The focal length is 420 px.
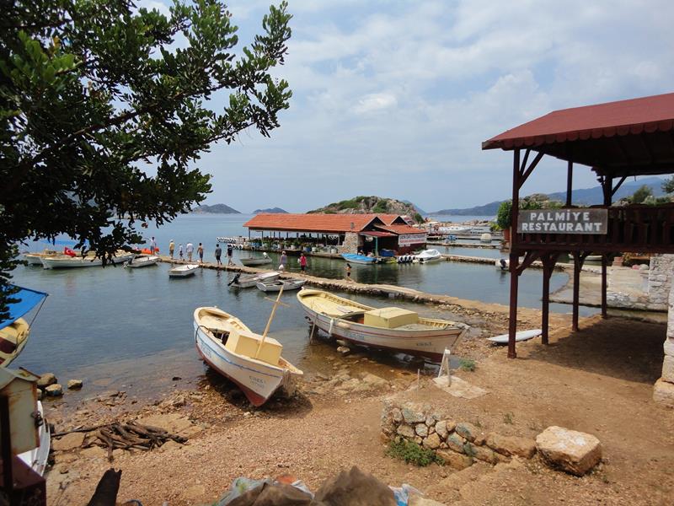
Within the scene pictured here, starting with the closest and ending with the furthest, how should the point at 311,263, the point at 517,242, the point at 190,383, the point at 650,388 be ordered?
1. the point at 650,388
2. the point at 517,242
3. the point at 190,383
4. the point at 311,263

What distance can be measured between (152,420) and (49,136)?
31.7 ft

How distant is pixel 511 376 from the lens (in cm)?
1026

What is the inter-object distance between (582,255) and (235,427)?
12801 mm

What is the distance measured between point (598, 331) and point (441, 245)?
51.2 m

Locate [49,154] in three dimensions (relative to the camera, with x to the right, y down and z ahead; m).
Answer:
(-2.73, -0.93, 3.95)

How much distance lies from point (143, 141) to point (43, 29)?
137 cm

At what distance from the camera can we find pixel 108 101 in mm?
4723

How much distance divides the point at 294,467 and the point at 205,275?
30.3 m

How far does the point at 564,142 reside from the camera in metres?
11.1

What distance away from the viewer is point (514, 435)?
728cm

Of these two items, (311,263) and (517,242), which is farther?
(311,263)

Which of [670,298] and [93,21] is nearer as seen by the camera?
[93,21]

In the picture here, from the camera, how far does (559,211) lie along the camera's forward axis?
10.5m

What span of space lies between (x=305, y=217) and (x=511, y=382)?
147 feet

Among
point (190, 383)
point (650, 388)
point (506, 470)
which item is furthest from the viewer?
point (190, 383)

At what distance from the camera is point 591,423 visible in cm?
775

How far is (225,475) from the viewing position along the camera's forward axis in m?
7.79

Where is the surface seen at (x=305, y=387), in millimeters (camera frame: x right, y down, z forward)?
(-1023, 4350, 13453)

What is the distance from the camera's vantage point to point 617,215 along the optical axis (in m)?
10.0

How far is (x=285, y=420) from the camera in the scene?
11.0m

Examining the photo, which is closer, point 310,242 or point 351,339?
point 351,339

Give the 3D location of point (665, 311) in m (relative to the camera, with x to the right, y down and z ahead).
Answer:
(14.62, 2.60, 18.47)
